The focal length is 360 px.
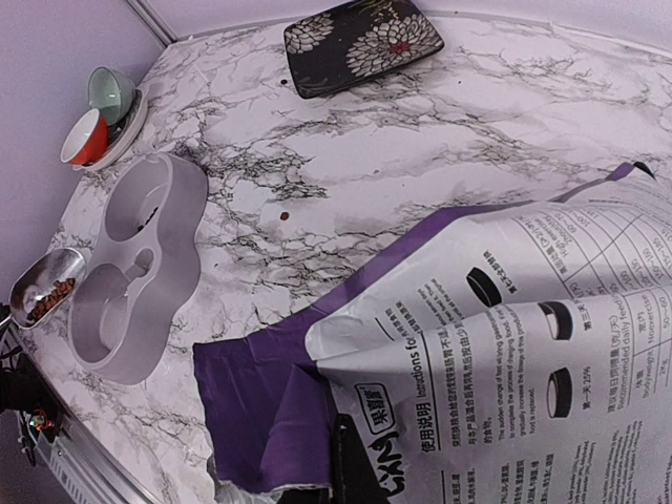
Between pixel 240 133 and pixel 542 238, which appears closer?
pixel 542 238

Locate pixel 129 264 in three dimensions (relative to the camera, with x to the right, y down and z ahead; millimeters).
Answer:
(-225, 17, 370)

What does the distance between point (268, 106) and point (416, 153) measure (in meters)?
0.223

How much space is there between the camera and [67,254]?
314 millimetres

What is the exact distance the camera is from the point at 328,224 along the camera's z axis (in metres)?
0.359

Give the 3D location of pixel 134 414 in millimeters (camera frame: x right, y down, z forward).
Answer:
(-227, 194, 356)

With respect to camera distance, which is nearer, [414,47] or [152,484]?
[152,484]

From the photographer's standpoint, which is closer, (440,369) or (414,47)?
(440,369)

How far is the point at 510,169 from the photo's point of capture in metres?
0.312

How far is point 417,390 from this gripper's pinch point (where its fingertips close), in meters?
0.036

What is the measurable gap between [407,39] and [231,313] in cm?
39.8

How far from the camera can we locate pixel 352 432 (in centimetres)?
8.3

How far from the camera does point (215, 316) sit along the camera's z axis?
36.4cm

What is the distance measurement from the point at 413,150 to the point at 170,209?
275 millimetres

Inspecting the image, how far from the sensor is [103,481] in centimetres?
33.6

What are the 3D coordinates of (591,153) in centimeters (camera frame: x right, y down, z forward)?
(26.3, -9.5, 28.6)

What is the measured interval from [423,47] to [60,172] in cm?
70.1

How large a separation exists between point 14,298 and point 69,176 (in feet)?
1.389

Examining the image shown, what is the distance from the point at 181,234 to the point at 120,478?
31.4 cm

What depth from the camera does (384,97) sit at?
39.8 centimetres

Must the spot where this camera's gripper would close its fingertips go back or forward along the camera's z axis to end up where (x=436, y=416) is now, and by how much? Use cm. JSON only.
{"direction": "forward", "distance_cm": 1.8}

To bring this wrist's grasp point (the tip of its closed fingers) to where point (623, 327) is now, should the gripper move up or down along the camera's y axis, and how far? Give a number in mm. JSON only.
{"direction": "up", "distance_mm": 22}

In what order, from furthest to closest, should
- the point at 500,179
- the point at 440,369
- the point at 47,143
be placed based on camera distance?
the point at 47,143 > the point at 500,179 > the point at 440,369

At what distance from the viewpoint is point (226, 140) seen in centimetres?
46.5

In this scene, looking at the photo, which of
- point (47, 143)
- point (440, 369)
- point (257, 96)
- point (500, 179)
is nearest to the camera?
point (440, 369)

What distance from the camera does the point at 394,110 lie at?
0.385 meters

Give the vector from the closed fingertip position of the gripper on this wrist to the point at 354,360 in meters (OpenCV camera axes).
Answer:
(0.008, -0.015, 0.023)
